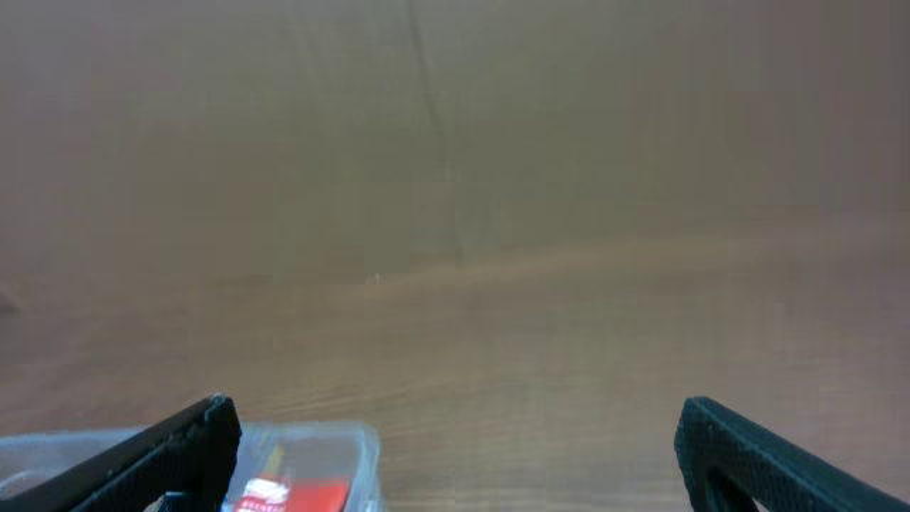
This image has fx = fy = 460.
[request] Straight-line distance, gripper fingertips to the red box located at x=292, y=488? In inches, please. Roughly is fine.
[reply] Roughly 9 in.
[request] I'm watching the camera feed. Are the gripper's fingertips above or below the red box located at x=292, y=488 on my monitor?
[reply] Above.
